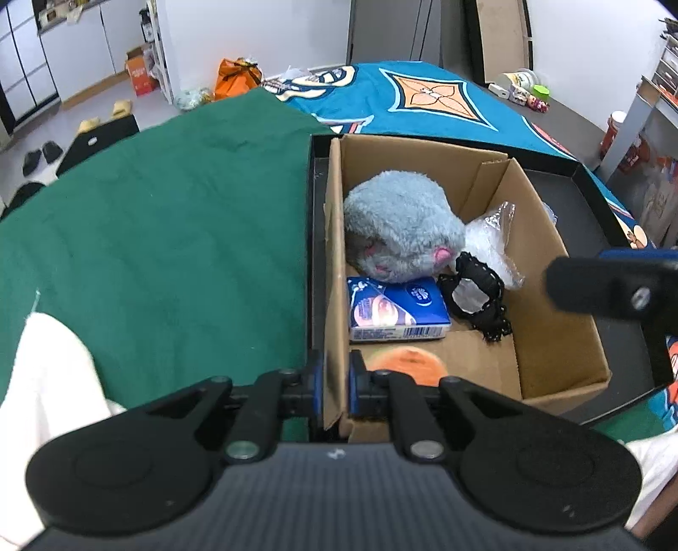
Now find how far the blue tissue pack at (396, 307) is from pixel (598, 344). 13.6 cm
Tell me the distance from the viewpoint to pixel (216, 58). 107.1 cm
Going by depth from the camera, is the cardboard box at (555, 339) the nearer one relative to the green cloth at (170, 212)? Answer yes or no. yes
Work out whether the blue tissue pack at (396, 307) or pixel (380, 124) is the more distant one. pixel (380, 124)
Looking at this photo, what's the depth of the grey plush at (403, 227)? 19.5 cm
